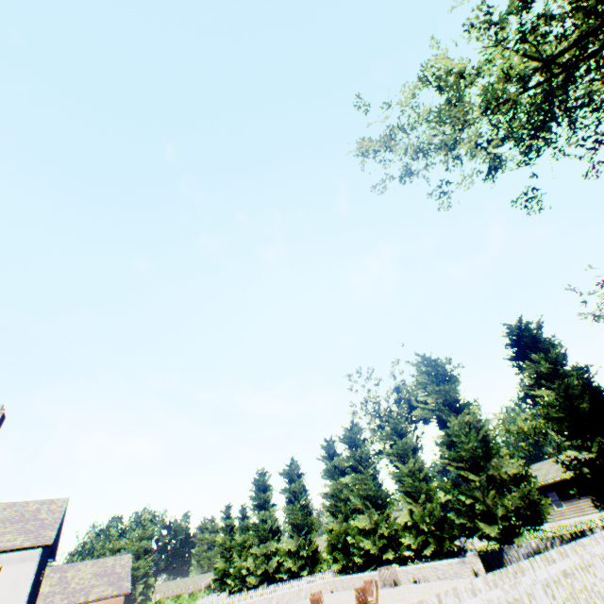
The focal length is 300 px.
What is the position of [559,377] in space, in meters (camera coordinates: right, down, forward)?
(15.37, 4.48, 18.05)

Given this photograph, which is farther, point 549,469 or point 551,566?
point 549,469

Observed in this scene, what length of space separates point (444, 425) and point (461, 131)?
2006cm

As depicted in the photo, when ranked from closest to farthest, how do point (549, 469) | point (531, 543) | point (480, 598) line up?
point (480, 598) < point (531, 543) < point (549, 469)

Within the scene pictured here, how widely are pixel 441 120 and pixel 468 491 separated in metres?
20.8

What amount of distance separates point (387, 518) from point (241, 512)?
29.8 m

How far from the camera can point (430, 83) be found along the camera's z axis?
1308 centimetres

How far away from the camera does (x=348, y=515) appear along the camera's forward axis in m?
28.5

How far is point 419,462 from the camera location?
77.6 ft

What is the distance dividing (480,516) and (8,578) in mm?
34487

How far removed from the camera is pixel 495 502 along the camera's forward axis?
17781 mm

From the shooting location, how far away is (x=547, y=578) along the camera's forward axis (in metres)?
5.88

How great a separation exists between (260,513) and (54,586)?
26841 mm

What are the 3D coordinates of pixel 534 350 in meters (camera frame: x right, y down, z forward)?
(15.01, 3.14, 19.48)

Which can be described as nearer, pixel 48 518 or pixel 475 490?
pixel 475 490

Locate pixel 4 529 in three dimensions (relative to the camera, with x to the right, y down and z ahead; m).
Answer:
(-25.19, 19.28, 25.55)

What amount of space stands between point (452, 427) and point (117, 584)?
48.3 meters

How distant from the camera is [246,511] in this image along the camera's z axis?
4581cm

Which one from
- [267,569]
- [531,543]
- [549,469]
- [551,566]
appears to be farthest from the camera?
[267,569]

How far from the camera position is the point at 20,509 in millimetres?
28281

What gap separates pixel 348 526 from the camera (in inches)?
1115

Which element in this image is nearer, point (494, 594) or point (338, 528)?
point (494, 594)

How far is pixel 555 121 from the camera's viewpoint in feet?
39.8
